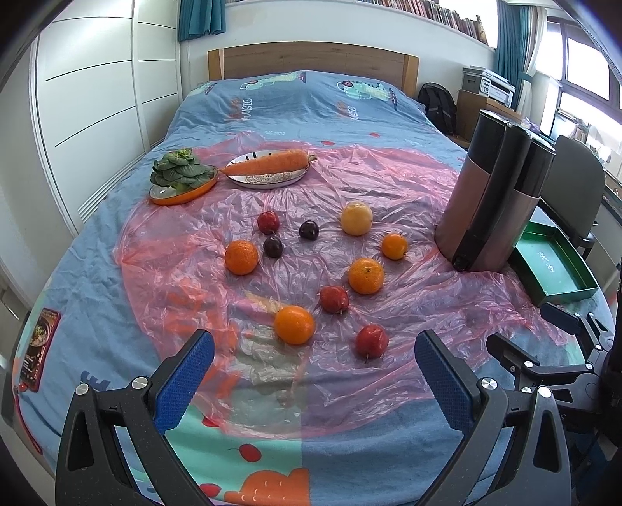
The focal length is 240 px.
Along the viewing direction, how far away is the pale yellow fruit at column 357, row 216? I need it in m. 0.342 m.
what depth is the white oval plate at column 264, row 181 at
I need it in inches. 18.3 in.
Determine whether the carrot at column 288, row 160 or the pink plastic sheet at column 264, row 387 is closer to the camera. The pink plastic sheet.
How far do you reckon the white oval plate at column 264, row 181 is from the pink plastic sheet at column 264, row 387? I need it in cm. 39.2 cm.
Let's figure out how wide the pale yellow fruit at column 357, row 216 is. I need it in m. 0.047 m.
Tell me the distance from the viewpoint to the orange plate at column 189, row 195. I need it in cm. 42.1 cm.
